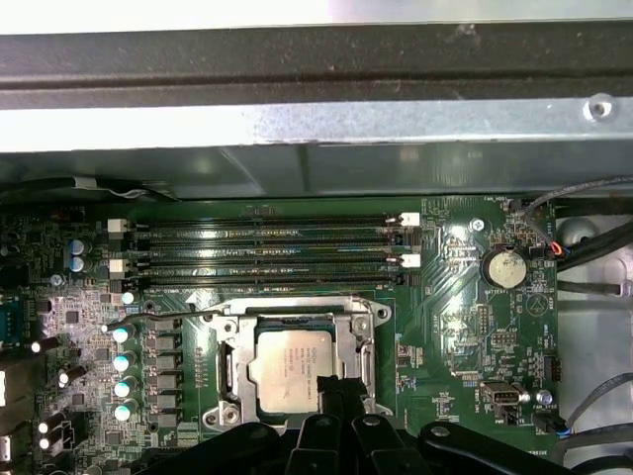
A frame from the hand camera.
Query: Please tell me whether pixel (255, 233) or pixel (361, 153) is farther from the camera. Use a full sentence.
Result: Measured from the camera, the farther of pixel (255, 233) and pixel (361, 153) is pixel (255, 233).
Query: Which one's nearer, pixel (431, 355) or pixel (284, 109)? Use a full sentence.
Result: Between pixel (431, 355) and pixel (284, 109), the lens is nearest to pixel (284, 109).
Query: camera to pixel (231, 69) distance pls
Use a full sentence.
Result: From the lens, pixel (231, 69) is about 61 millimeters away.
Query: I need the actual distance from pixel (255, 233) to pixel (231, 69), not the on-screen one. Use a full sentence.
Result: The segment joining pixel (255, 233) and pixel (231, 69) has a length of 152 millimeters.
